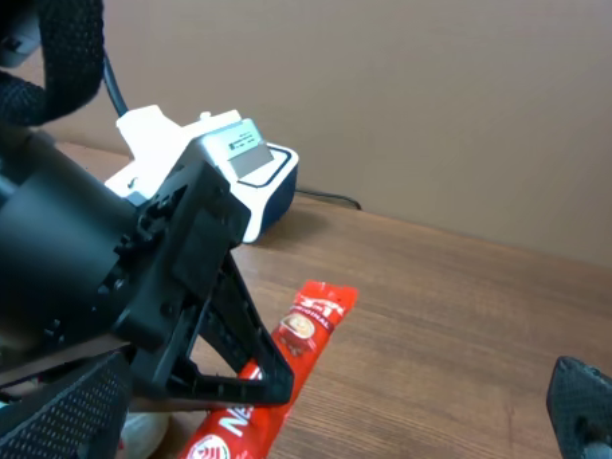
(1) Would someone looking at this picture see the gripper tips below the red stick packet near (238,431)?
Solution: No
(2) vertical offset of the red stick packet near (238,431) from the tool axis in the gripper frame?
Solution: Down 77 millimeters
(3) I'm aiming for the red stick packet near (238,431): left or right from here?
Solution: Left
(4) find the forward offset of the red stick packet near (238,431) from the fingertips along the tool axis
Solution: Around 48 millimeters
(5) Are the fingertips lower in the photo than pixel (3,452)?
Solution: No
